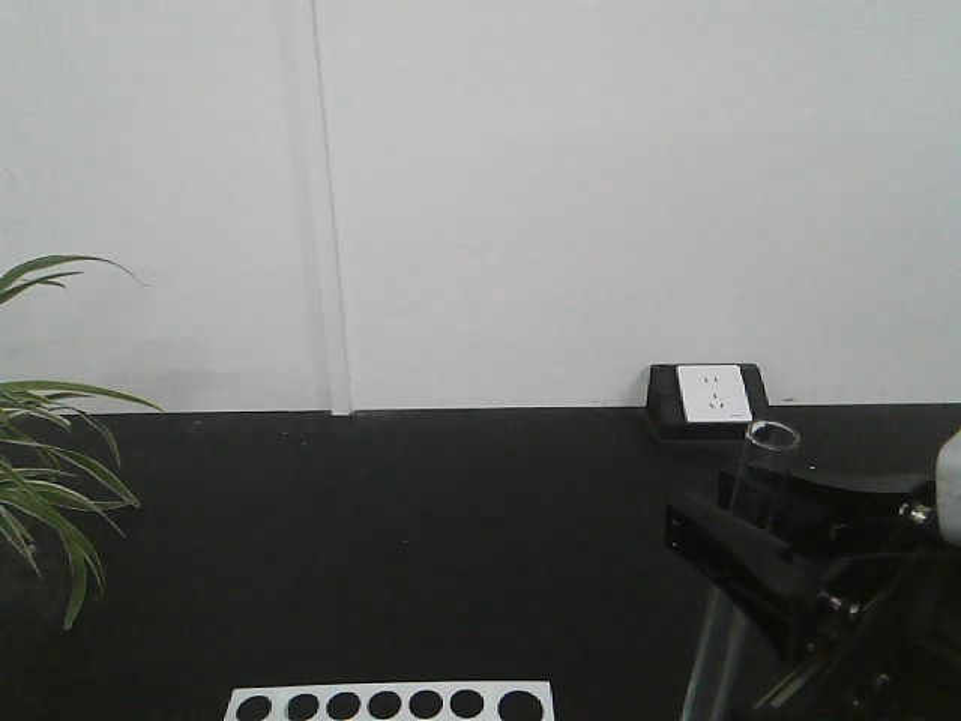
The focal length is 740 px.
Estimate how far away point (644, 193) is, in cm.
92.8
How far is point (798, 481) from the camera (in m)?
0.288
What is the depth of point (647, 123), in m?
0.895
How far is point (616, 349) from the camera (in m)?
1.019
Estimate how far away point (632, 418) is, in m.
1.033
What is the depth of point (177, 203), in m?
0.937
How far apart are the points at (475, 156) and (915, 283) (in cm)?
60.6
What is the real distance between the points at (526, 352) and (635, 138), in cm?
31.1
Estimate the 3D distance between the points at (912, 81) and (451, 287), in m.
0.606
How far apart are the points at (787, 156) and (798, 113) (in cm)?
5.2
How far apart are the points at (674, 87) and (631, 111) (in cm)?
5.7
